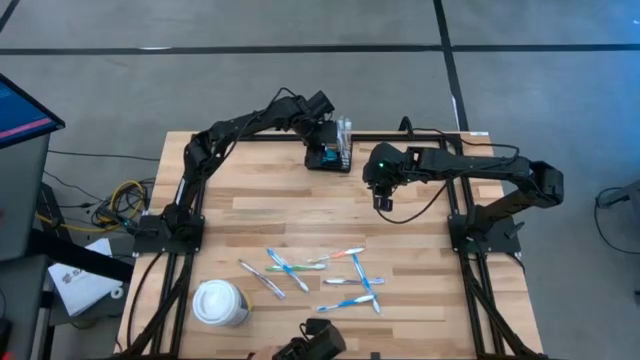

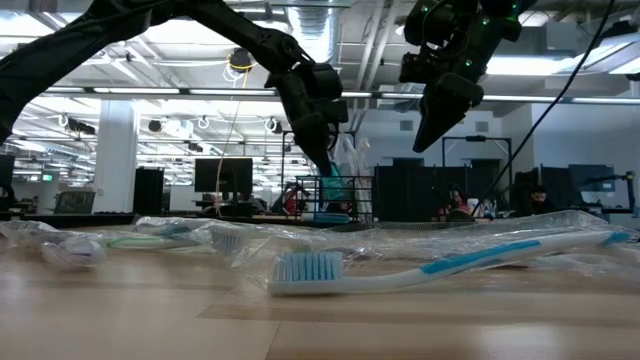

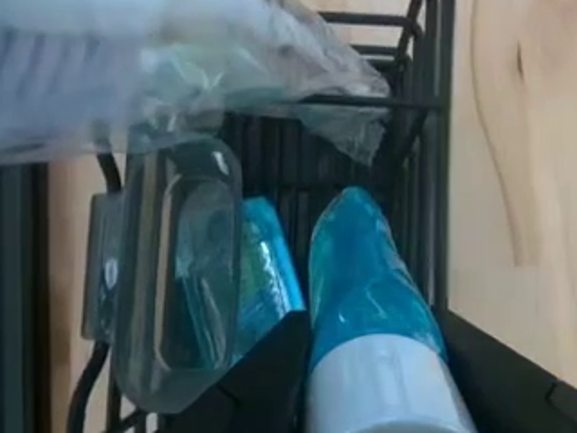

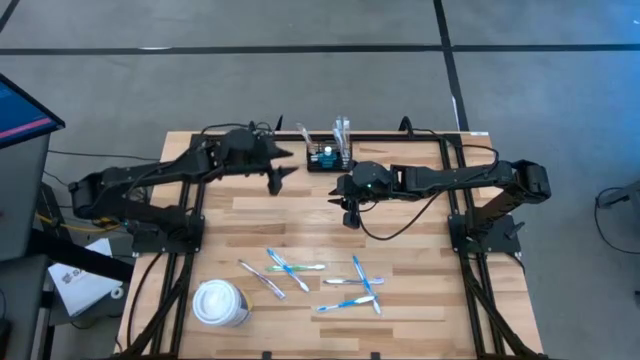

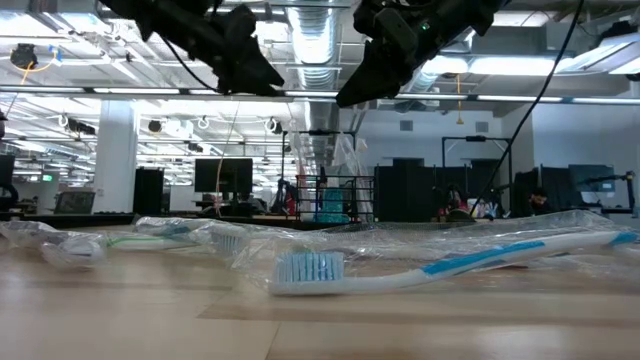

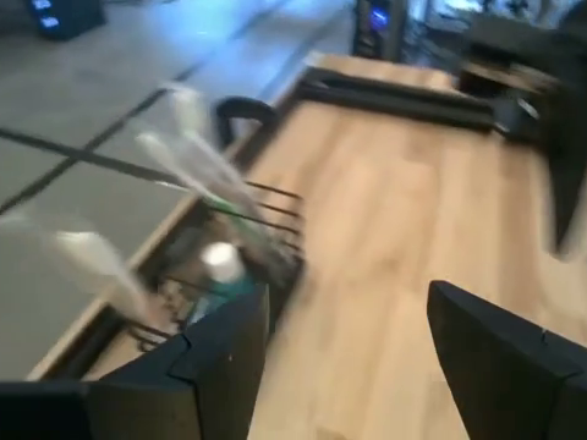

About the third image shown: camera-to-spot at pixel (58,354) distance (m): 0.212
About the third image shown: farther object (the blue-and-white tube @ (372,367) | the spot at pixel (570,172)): spot at pixel (570,172)
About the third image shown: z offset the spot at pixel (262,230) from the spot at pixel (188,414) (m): 0.114
